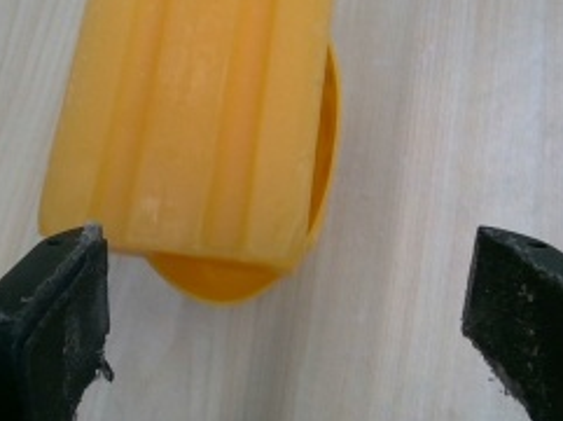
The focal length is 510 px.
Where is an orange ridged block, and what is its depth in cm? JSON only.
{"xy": [183, 155], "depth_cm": 13.1}
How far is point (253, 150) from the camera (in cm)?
12.9
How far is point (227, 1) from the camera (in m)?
0.14
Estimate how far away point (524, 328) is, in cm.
8.2
